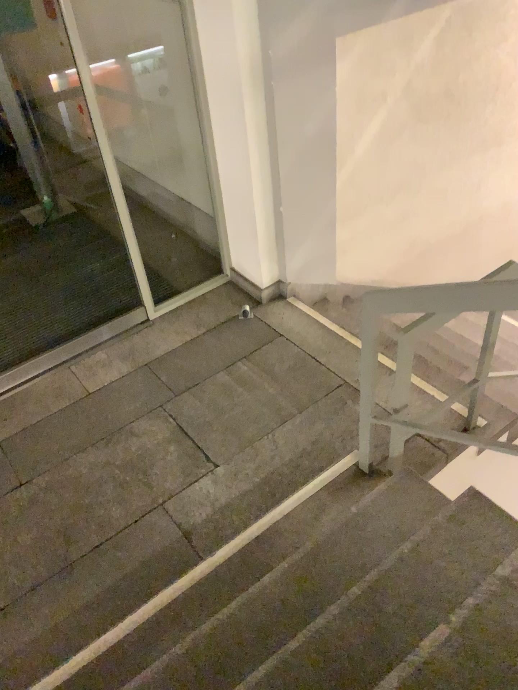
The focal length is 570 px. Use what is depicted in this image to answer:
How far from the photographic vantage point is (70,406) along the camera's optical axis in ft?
10.5

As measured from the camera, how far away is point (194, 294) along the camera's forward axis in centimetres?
387

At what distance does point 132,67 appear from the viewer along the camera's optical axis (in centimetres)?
407

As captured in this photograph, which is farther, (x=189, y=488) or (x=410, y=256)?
(x=410, y=256)

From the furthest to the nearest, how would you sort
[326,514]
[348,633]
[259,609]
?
[326,514]
[259,609]
[348,633]

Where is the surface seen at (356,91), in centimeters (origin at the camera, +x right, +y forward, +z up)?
(59, 343, 147)

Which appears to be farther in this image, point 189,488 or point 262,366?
point 262,366

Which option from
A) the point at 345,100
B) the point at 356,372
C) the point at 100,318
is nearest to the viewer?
the point at 356,372

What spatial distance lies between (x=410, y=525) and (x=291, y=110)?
2257mm

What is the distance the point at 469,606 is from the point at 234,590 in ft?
2.99

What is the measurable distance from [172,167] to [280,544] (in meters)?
2.92

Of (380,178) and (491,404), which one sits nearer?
(491,404)

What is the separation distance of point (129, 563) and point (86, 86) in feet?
7.35

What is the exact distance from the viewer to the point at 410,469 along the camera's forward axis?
244cm

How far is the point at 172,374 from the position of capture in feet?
10.9

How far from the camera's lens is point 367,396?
234cm

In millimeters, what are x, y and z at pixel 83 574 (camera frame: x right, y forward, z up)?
(-734, 2420, -998)

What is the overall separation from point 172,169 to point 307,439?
2370mm

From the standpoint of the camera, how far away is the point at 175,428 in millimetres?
3002

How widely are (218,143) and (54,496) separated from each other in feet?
6.84

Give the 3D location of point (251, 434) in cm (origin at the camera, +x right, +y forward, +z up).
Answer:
(-3, 292, -49)

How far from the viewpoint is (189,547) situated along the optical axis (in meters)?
2.46

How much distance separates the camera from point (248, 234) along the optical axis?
3637mm
